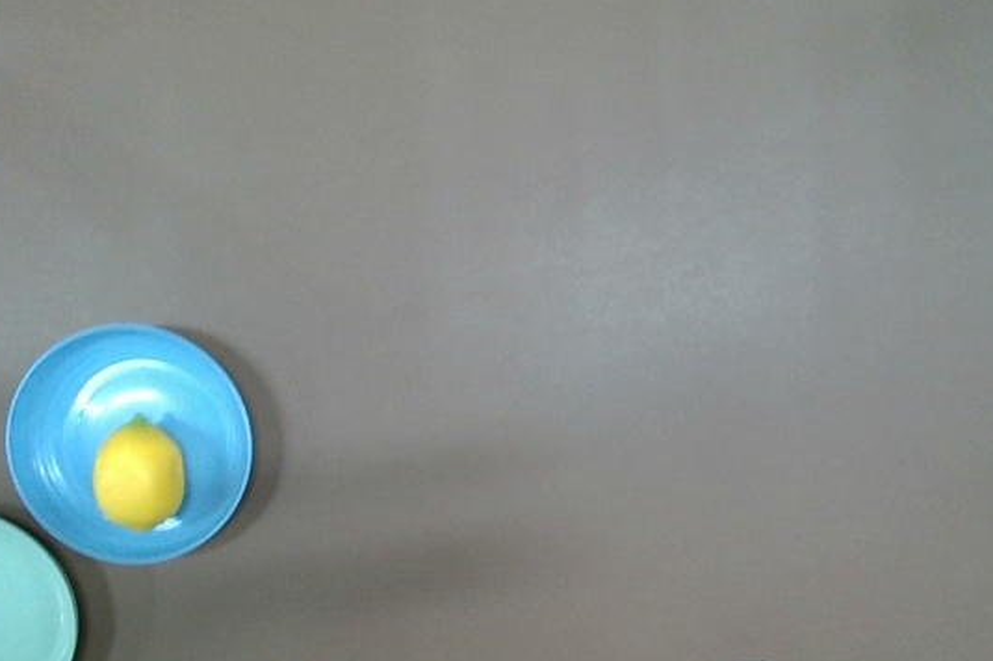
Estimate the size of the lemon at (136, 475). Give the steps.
Real span ≈ 7.5 cm
Endpoints: (104, 443), (173, 512)
Span in pixels = √((173 − 104)² + (512 − 443)²) = 98 px
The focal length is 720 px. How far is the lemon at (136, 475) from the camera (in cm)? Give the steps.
Distance = focal length × real span ÷ span in pixels = 720 × 7.5 ÷ 98 = 55.1 cm
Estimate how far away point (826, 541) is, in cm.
63.7
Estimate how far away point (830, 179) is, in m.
0.613
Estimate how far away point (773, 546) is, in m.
0.636
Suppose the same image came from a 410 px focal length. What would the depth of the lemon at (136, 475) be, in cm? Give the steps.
Distance = focal length × real span ÷ span in pixels = 410 × 7.5 ÷ 98 = 31.4 cm
